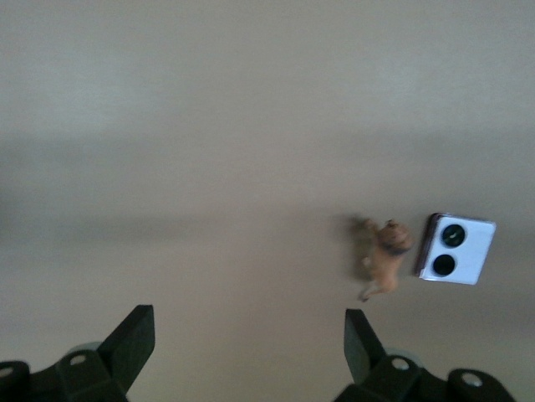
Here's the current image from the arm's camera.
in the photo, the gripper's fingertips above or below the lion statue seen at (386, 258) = below
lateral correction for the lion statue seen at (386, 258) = right
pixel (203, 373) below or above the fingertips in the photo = below
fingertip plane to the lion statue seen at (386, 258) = 187 mm
